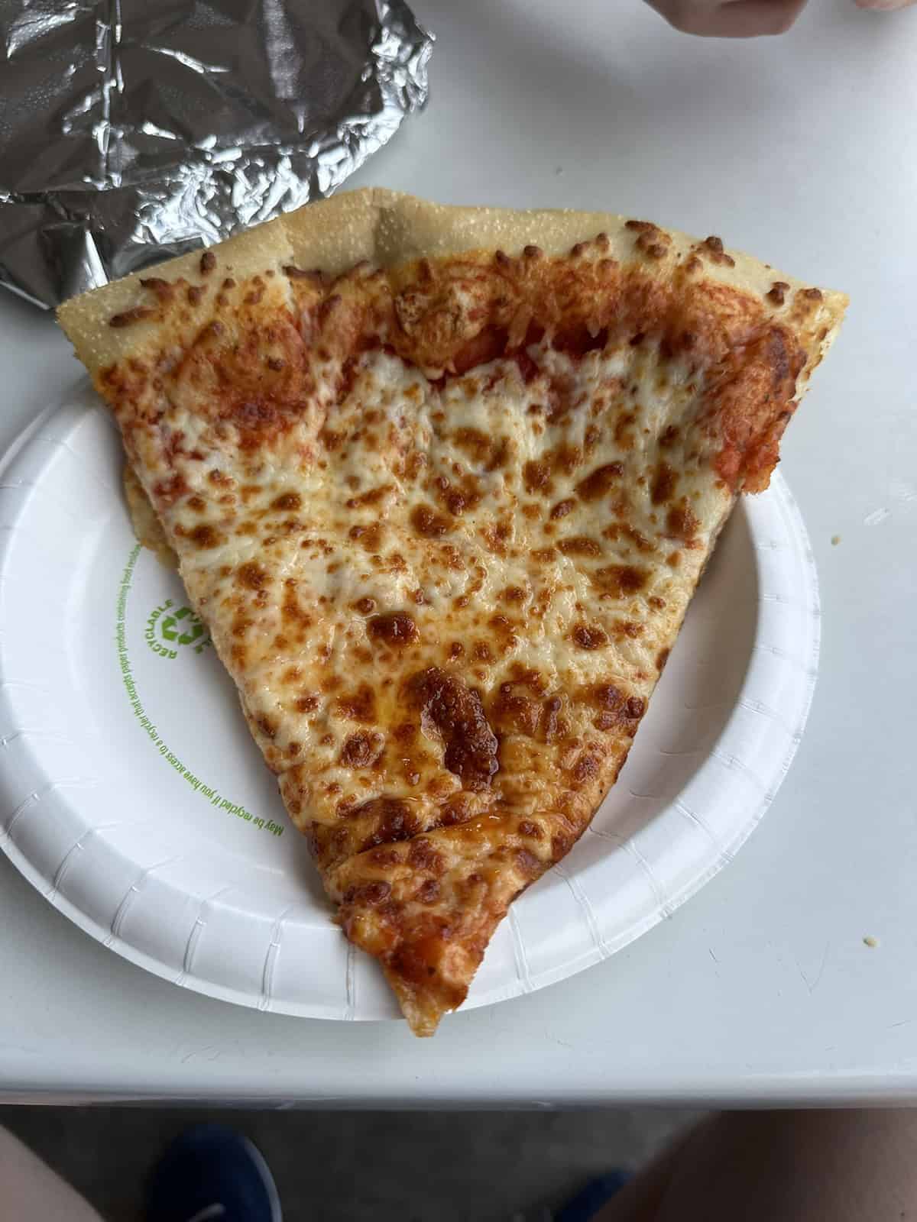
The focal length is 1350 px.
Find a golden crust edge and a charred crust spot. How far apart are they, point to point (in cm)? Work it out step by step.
Golden crust edge: at (400, 242), depth: about 37.5 cm
Charred crust spot: at (456, 725), depth: about 34.4 cm
Gap across the image: about 13.2 cm
Depth gap = 37.5 - 34.4 = 3.1 cm
Straight-line distance = sqrt(gap across the image^2 + depth gap^2) = sqrt(13.2^2 + 3.1^2) = 13.6 cm
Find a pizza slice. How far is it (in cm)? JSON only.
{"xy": [445, 515], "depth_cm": 37.3}
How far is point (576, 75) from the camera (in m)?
0.504
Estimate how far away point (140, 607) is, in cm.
37.4
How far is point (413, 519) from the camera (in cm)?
37.3
